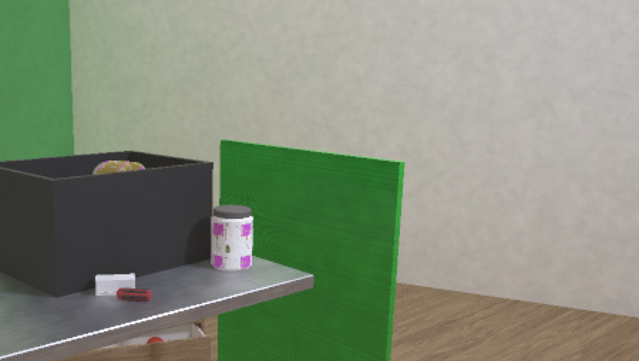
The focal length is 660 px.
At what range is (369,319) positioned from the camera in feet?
5.372

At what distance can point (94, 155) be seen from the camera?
1509 millimetres

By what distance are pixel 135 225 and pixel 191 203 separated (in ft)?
0.500

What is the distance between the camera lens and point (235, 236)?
1361mm

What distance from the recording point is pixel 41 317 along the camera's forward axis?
104.7 centimetres

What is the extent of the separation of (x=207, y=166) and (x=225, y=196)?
1.813 feet

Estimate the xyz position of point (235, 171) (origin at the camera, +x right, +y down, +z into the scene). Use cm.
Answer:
(-24.8, -2.7, 192.3)

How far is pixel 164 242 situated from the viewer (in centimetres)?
134.4

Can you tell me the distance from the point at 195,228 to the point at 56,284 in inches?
13.89

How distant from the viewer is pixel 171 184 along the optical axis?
134.2 centimetres

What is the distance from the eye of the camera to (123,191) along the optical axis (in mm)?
1243

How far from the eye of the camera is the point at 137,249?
1.288m

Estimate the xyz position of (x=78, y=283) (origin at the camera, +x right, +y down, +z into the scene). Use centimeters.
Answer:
(-45.3, 19.4, 118.3)

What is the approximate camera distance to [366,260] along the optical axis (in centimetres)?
162.8

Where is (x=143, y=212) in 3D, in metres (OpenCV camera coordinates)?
(-0.355, 0.064, 1.289)
